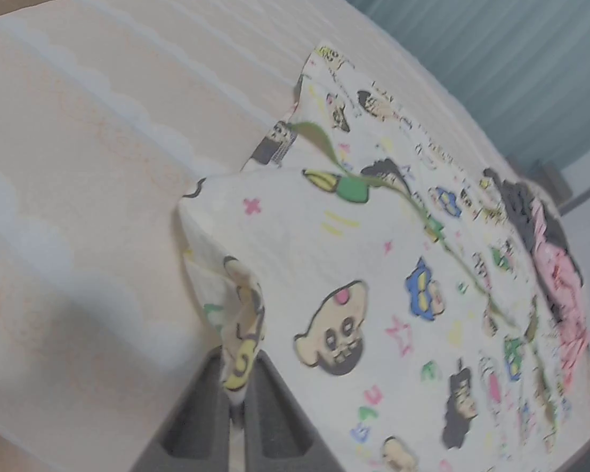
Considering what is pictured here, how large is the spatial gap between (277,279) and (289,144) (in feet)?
0.326

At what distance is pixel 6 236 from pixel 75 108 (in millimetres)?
70

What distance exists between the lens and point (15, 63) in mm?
78

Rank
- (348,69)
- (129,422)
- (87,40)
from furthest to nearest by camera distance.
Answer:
(348,69) → (87,40) → (129,422)

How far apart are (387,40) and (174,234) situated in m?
1.069

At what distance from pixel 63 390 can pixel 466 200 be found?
1.413ft

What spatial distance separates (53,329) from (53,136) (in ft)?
0.259

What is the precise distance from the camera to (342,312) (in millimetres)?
130

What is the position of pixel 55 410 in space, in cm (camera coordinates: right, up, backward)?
(-6.8, -5.6, -5.6)

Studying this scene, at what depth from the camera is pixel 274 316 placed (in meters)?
0.107

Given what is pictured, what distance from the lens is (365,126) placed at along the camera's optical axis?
0.889ft

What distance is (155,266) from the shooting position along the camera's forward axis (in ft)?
0.298

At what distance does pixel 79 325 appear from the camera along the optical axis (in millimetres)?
68

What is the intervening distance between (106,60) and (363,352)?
0.697ft

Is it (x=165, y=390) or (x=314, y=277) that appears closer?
(x=165, y=390)

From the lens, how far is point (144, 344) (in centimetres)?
7.8

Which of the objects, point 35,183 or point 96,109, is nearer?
point 35,183

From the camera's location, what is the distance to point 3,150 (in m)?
0.066

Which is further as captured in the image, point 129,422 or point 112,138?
point 112,138

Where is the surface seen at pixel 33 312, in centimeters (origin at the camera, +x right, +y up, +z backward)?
(-7.8, -2.6, -6.0)

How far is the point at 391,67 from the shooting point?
0.558 meters

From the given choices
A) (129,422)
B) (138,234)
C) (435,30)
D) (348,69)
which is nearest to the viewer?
(129,422)

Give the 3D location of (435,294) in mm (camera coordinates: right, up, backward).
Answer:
(103, -43, -196)
